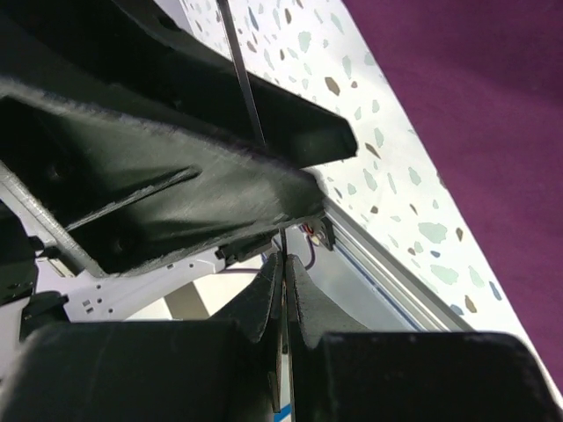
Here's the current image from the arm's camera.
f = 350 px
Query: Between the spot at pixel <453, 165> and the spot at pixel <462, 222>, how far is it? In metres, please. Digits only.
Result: 0.047
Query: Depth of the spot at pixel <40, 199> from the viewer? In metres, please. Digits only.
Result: 0.094
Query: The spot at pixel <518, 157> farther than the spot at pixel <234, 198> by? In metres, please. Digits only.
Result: 0.060
